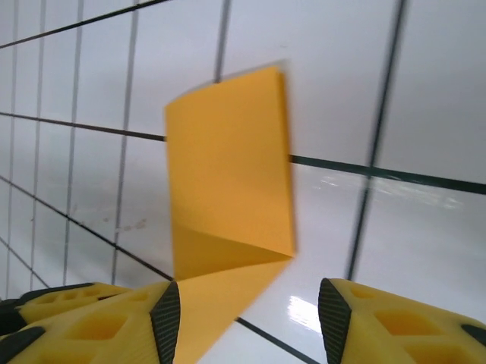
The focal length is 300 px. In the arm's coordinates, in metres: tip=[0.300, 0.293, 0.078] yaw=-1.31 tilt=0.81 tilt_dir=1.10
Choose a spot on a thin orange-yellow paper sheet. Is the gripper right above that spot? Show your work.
Thin orange-yellow paper sheet: at (228, 138)
Where the gripper would land: (332, 259)
Offset right in the image ≈ -0.061 m
Offset up in the image ≈ 0.066 m
Image right, in the arm's axes = (cos(yaw), sin(yaw)) = (cos(-1.31), sin(-1.31)) = (0.258, -0.966)
Image up, in the arm's axes = (-sin(yaw), cos(yaw)) = (0.966, 0.258)
Move = offset right × image right + offset up × image up = -0.061 × (0.258, -0.966) + 0.066 × (0.966, 0.258) = (0.048, 0.076) m
Target = tip + move = (0.300, 0.293) + (0.048, 0.076) = (0.348, 0.369) m
Length of the move = √(0.048² + 0.076²) = 0.090 m
Lined up (within 0.02 m)? 0.090 ≥ 0.02, so no
